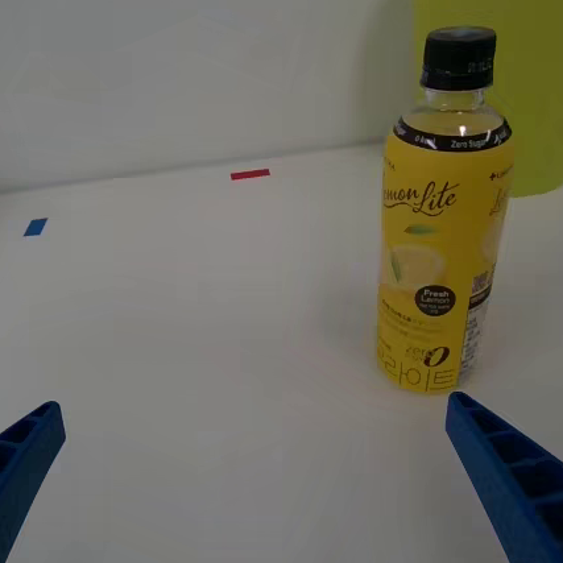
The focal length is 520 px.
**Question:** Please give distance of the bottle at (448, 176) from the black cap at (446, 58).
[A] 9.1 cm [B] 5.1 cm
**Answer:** B

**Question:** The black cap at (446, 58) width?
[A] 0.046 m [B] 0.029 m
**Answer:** B

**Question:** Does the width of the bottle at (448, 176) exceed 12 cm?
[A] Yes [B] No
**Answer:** B

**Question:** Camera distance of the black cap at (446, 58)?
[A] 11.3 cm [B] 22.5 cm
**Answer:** B

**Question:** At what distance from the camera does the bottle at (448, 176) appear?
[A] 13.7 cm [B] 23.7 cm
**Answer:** B

